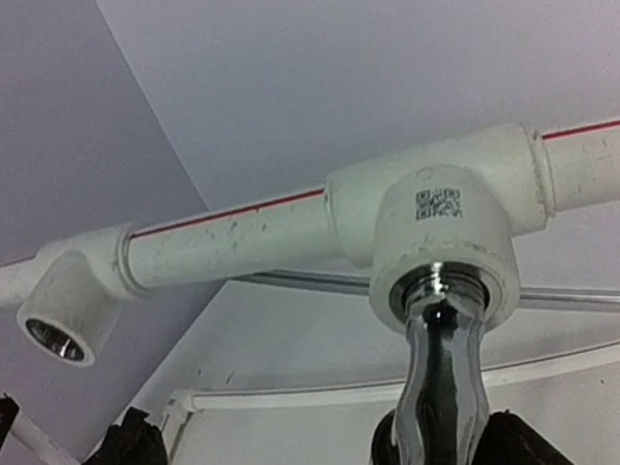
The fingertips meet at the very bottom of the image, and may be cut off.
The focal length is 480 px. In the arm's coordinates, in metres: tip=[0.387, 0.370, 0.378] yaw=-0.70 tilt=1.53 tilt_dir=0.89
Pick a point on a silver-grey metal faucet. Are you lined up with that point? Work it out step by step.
Silver-grey metal faucet: pixel (444, 386)
Going straight down, the gripper lands: below the picture
Offset right in the picture ≈ 0.027 m
Offset up in the picture ≈ 0.001 m
Picture right, in the arm's axes = (cos(yaw), sin(yaw)) = (cos(-0.70), sin(-0.70)) = (0.765, -0.644)
Picture up, in the arm's axes = (-sin(yaw), cos(yaw)) = (0.644, 0.765)
Move = offset right * picture right + offset up * picture up = 0.027 * (0.765, -0.644) + 0.001 * (0.644, 0.765) = (0.021, -0.017) m
Target = tip + move = (0.387, 0.370) + (0.021, -0.017) = (0.408, 0.353) m
Length of the move = sqrt(0.021^2 + (-0.017)^2) = 0.027 m
Lined up (within 0.02 m)? 0.027 >= 0.02, so no
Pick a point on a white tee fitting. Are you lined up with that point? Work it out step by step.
White tee fitting: pixel (435, 212)
Going straight down, the gripper lands: below the picture
Offset right in the picture ≈ 0.036 m
Offset up in the picture ≈ 0.044 m
Picture right, in the arm's axes = (cos(yaw), sin(yaw)) = (cos(-0.70), sin(-0.70)) = (0.765, -0.644)
Picture up, in the arm's axes = (-sin(yaw), cos(yaw)) = (0.644, 0.765)
Move = offset right * picture right + offset up * picture up = 0.036 * (0.765, -0.644) + 0.044 * (0.644, 0.765) = (0.056, 0.010) m
Target = tip + move = (0.387, 0.370) + (0.056, 0.010) = (0.443, 0.380) m
Length of the move = sqrt(0.056^2 + 0.010^2) = 0.057 m
Lined up (within 0.02 m)? 0.057 >= 0.02, so no
